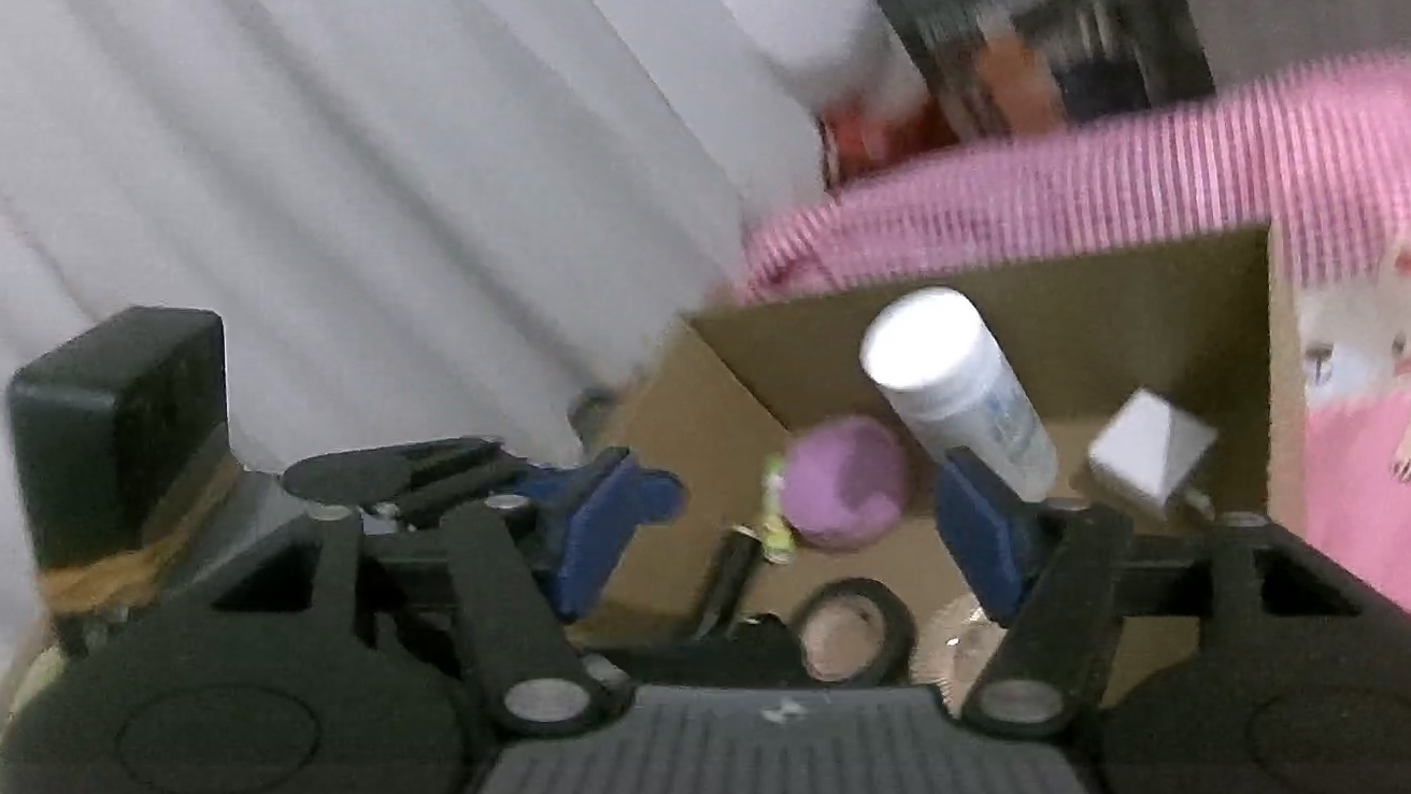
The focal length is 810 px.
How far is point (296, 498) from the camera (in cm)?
21.0
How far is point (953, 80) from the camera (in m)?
1.223
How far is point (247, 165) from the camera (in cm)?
101.3
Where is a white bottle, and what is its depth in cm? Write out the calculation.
Location: (930, 350)
Opposite edges: (915, 436), (1012, 372)
Apparent size = sqrt((1012 - 915)^2 + (436 - 372)^2) = 116 px
Actual size: about 5.0 cm
Depth = focal length * actual size / apparent size = 810 * 5.0 / 116 = 34.9 cm
